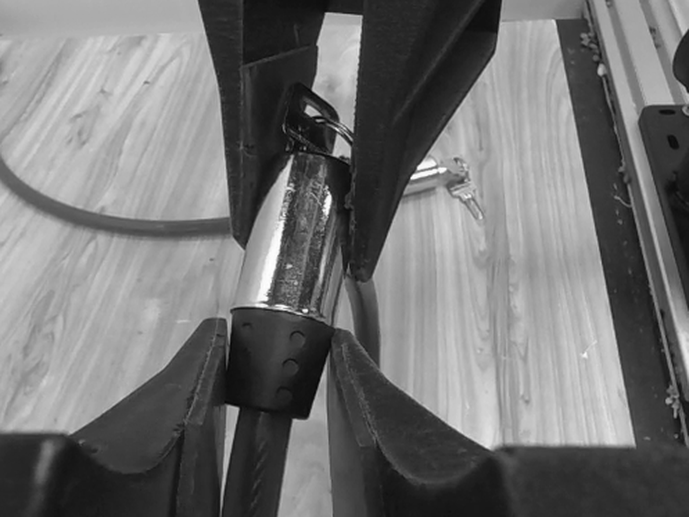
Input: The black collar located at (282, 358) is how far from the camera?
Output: Looks like 13 centimeters.
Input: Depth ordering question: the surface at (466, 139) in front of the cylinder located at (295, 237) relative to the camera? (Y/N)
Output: N
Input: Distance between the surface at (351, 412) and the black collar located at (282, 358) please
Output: The distance is about 4 centimeters.
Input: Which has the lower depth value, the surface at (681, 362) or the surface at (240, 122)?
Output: Going with the surface at (240, 122).
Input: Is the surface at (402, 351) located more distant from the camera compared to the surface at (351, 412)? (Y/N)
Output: Y
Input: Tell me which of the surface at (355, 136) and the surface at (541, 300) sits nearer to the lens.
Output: That's the surface at (355, 136).
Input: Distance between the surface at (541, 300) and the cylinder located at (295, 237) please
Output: That's roughly 29 centimeters.
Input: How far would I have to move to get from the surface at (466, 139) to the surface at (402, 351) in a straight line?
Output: I'd say 20 centimeters.
